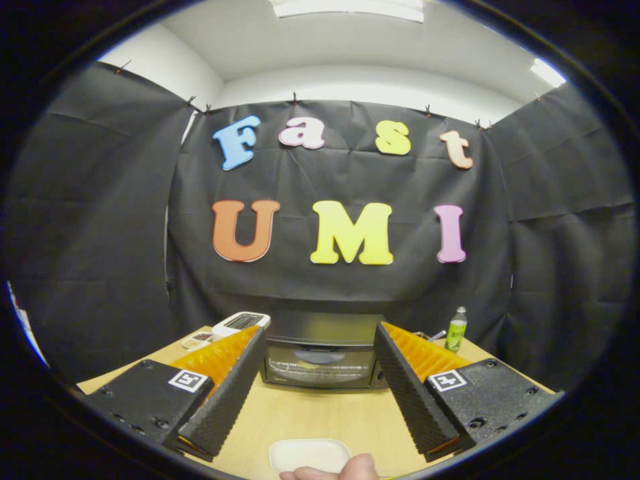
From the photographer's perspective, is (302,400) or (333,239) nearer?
(302,400)

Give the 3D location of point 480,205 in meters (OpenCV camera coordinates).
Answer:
(0.847, -0.224, 0.917)

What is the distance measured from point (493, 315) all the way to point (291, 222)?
1.156m

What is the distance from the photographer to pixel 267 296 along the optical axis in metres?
0.876

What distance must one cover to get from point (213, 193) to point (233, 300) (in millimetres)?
618

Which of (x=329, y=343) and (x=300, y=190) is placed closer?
(x=329, y=343)

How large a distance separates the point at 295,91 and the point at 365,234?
4.158ft

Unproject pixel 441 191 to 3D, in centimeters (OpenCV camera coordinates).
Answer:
(61.9, -29.4, 96.9)

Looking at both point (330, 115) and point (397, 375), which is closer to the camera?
point (397, 375)

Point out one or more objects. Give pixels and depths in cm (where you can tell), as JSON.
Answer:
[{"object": "white gadget", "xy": [241, 324]}, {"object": "white dish", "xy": [309, 455]}, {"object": "green bottle", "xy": [456, 330], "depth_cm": 54.4}, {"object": "wooden table", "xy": [323, 417]}, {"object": "toaster oven", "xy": [322, 352], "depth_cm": 40.1}]

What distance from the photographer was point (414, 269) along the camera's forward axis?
876mm

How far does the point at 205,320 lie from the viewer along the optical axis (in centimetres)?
88.7

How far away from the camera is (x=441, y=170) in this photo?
990mm

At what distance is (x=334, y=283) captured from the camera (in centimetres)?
88.5

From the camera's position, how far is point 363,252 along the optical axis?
3.023 ft

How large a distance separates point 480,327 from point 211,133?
1.974 meters

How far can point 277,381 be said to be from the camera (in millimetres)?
421

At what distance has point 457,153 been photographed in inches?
39.53
